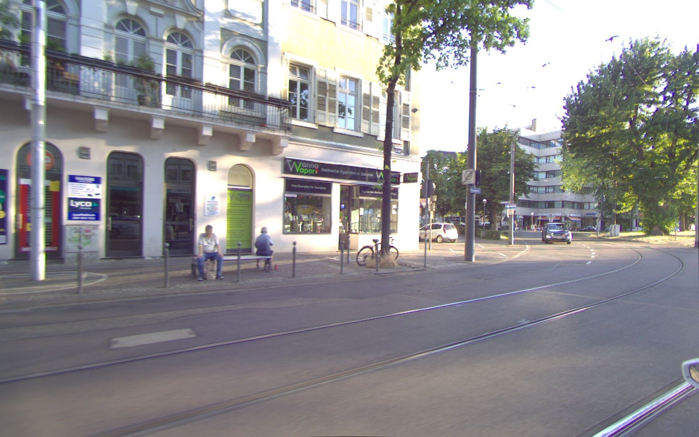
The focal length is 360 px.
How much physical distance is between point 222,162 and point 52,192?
495 cm

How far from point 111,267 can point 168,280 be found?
261 centimetres

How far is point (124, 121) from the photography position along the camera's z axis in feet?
37.0

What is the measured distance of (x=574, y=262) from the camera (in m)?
13.7

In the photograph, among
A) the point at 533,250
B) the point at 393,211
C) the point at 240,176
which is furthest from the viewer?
the point at 533,250

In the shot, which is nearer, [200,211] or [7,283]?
[7,283]

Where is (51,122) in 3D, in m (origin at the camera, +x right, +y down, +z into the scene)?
(-8.64, -2.71, 10.29)

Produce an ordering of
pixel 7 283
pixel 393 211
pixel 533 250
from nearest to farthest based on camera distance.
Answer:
1. pixel 7 283
2. pixel 393 211
3. pixel 533 250

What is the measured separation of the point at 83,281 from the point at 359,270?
22.1 ft

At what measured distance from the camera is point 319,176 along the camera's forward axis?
1516 cm

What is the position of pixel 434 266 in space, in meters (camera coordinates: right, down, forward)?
(2.78, 1.45, 12.05)

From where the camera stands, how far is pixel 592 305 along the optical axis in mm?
6462

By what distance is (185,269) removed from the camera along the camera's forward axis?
32.2 ft

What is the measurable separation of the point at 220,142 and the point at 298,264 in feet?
17.6

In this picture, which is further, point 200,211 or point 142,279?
point 200,211

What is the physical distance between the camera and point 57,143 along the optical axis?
1037 cm

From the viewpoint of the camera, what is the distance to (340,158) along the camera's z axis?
15.7 metres

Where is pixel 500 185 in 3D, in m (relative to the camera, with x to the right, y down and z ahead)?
(14.68, -3.36, 35.64)

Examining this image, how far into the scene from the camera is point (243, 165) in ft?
46.1

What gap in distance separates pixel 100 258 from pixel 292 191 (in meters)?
6.78

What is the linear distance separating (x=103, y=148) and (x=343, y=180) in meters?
8.74

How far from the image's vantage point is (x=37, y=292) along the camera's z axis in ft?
22.4

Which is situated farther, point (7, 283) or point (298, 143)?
point (298, 143)
